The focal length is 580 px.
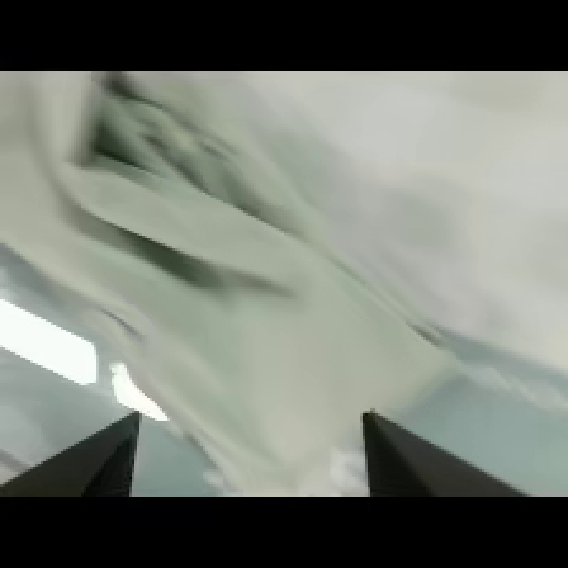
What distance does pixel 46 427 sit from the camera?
50.0cm

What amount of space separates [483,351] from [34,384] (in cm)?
35.2

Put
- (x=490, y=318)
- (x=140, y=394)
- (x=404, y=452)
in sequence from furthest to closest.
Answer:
(x=140, y=394)
(x=490, y=318)
(x=404, y=452)

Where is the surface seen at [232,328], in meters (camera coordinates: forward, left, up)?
(0.377, 0.009, -0.008)

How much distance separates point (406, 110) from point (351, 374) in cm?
15.5

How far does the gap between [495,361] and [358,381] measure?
3.13 inches

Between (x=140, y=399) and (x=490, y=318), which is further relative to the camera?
(x=140, y=399)

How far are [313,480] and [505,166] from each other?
0.748 ft

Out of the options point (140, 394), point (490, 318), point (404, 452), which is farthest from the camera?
point (140, 394)

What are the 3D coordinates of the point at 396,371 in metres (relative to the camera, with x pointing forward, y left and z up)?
(0.351, -0.091, -0.034)

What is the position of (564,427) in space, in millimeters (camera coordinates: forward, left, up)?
(323, -176, -62)

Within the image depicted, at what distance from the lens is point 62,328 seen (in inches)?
17.85

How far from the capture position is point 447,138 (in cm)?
30.0

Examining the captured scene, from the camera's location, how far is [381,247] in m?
0.33

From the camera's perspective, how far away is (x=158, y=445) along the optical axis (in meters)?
0.45

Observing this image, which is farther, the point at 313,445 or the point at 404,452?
the point at 313,445

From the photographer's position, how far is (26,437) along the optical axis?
513 millimetres

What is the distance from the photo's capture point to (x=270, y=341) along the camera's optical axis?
1.220 feet

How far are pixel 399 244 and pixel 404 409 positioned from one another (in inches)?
4.04

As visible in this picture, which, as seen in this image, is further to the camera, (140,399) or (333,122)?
(140,399)

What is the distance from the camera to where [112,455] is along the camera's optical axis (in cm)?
16.3

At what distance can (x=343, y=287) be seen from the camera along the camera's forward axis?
0.35m

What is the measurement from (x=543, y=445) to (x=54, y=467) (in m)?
0.29
